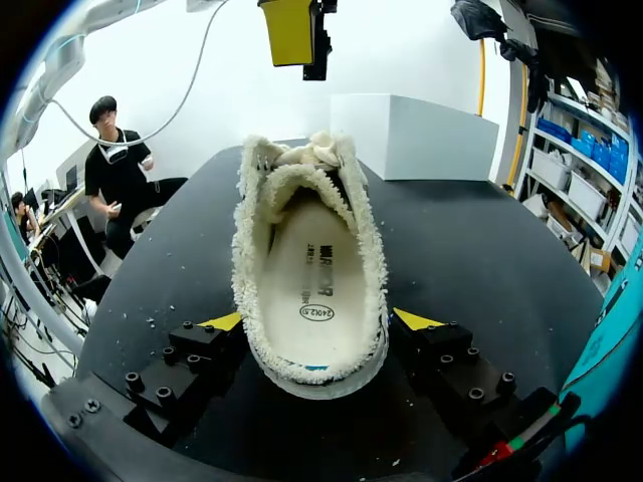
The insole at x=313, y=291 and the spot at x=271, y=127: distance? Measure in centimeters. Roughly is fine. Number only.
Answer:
137
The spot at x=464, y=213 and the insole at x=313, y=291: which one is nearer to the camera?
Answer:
insole at x=313, y=291
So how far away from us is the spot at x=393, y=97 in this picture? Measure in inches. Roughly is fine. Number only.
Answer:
10
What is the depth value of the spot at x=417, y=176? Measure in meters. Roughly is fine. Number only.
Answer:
0.33
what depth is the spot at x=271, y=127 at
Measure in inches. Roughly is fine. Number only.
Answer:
48
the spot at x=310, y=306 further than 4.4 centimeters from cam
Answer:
yep
